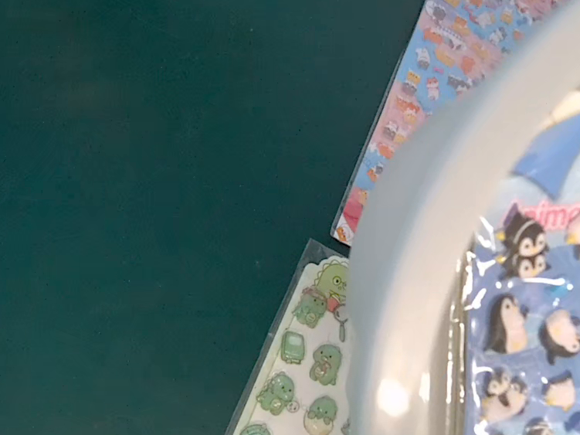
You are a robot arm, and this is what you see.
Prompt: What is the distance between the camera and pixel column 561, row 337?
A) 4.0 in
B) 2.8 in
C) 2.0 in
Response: A

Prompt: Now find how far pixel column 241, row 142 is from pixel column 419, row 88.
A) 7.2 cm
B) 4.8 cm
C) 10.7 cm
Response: C

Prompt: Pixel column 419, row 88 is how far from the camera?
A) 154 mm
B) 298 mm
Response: B

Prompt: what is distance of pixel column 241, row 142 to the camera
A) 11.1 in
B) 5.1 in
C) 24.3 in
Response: A

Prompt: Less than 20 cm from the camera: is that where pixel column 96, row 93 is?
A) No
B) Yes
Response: A

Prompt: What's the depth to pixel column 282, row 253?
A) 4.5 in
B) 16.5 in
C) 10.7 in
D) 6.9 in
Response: C

